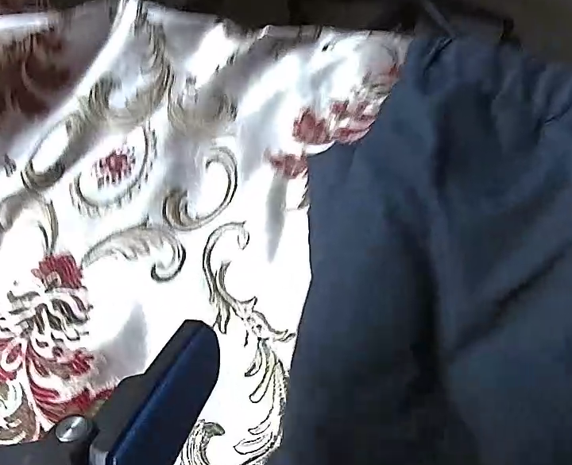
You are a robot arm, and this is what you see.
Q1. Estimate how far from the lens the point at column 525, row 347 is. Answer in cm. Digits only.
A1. 14.5

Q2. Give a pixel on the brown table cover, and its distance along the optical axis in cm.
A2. Not in the image

